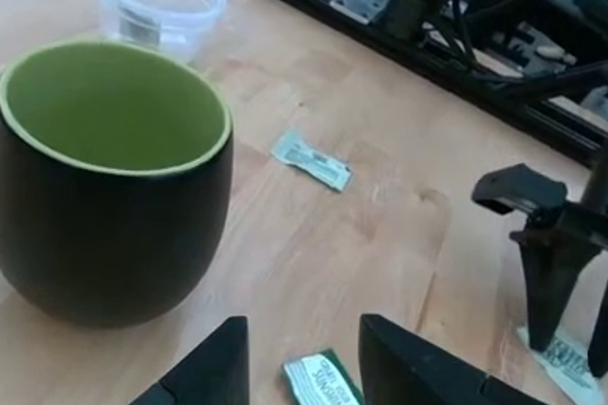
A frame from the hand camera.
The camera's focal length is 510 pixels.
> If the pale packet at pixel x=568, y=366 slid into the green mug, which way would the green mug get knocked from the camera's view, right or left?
Left
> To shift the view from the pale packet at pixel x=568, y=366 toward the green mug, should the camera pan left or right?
Left
